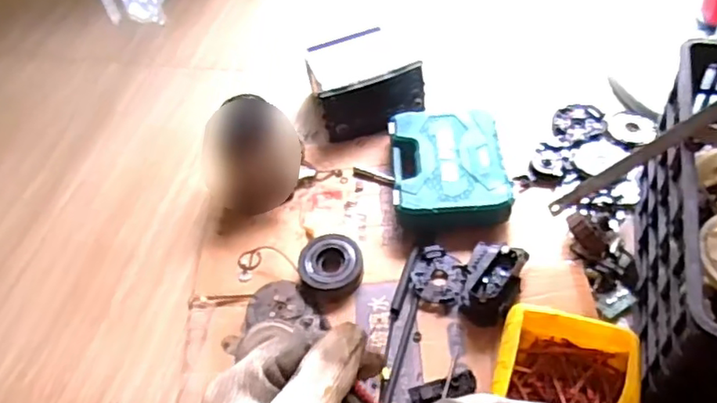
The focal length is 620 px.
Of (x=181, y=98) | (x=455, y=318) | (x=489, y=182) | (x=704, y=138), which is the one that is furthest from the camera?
(x=181, y=98)

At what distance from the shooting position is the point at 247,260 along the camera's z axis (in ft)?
3.520

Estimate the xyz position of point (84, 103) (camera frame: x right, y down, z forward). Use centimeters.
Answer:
(-63.6, -22.8, 146.1)

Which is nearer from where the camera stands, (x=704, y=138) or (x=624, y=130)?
(x=704, y=138)

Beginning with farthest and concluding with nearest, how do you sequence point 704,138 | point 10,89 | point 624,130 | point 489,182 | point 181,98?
point 10,89, point 181,98, point 624,130, point 489,182, point 704,138

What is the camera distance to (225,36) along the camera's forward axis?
1.503 meters

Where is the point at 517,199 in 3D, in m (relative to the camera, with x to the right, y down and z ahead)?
(0.289, -0.003, 1.103)

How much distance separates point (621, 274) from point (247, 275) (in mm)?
613

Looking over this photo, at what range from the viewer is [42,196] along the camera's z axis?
126.1 cm

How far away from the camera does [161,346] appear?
0.988 meters

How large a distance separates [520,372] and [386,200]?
1.311 feet

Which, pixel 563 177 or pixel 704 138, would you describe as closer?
pixel 704 138

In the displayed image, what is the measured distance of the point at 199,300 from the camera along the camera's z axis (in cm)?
103.4

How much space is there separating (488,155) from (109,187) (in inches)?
29.63

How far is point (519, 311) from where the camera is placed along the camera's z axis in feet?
2.773

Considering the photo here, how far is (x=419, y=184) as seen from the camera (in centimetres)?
105.1

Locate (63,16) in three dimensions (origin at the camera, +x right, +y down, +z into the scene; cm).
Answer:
(-86.0, -53.9, 182.5)

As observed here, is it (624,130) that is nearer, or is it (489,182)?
(489,182)

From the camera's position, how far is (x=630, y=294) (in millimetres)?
960

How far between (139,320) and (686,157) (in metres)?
0.856

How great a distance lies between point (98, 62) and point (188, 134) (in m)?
0.445

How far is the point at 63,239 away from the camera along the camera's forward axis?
3.884 ft

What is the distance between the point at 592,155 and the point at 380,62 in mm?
476
